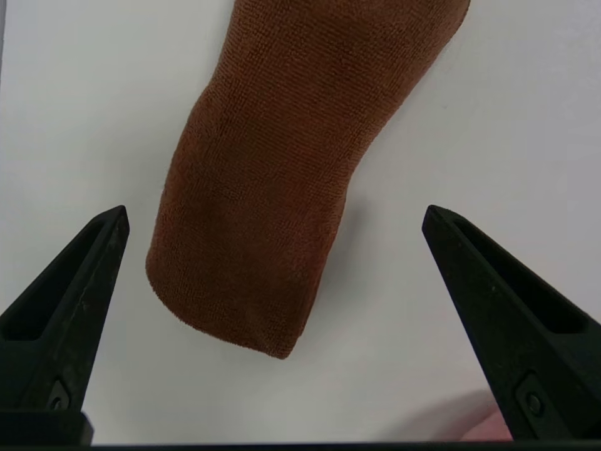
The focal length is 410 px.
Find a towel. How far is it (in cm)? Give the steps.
Position in the image: (271, 187)
Edges: (200, 96), (352, 174)
Size in the image = √((352 − 200)² + (174 − 96)²) = 171 px
Physical size ≈ 6.0 cm
Depth = focal length × physical size ÷ size in the image = 410 × 6.0 ÷ 171 = 14.4 cm
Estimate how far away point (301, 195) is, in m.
0.143
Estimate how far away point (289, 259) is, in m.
0.155
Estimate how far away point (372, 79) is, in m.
0.120
